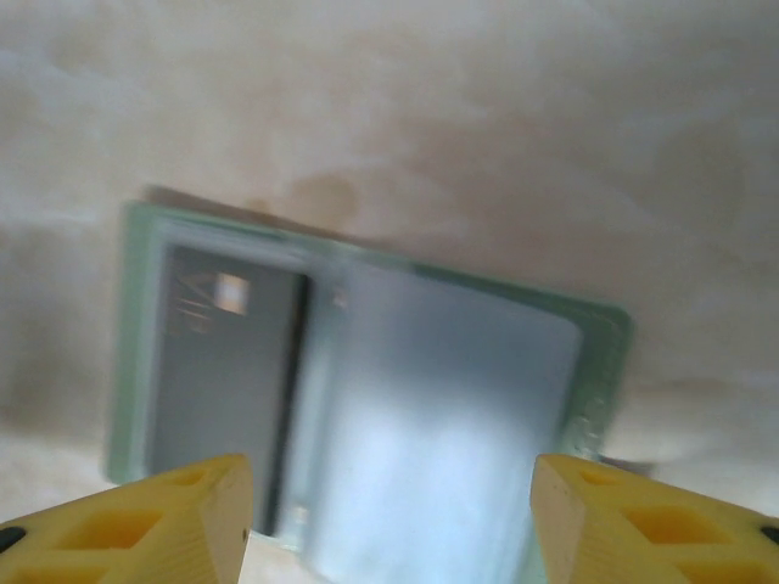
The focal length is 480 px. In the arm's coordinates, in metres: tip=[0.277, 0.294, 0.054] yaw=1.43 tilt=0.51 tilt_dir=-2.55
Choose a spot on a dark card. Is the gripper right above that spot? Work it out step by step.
Dark card: pixel (224, 364)
Spot straight below the gripper: (447, 410)
Error right in the picture ≈ -0.070 m
Error up in the picture ≈ 0.010 m
Picture right, in the arm's axes = (cos(yaw), sin(yaw)) = (cos(1.43), sin(1.43)) = (0.140, 0.990)
Picture up, in the arm's axes = (-sin(yaw), cos(yaw)) = (-0.990, 0.140)
Move = error right * picture right + error up * picture up = -0.070 * (0.140, 0.990) + 0.010 * (-0.990, 0.140) = (-0.020, -0.068) m
Target = tip + move = (0.277, 0.294) + (-0.020, -0.068) = (0.257, 0.226) m
Length of the move = sqrt((-0.020)^2 + (-0.068)^2) = 0.071 m
Lined up (within 0.02 m)? 0.071 >= 0.02, so no
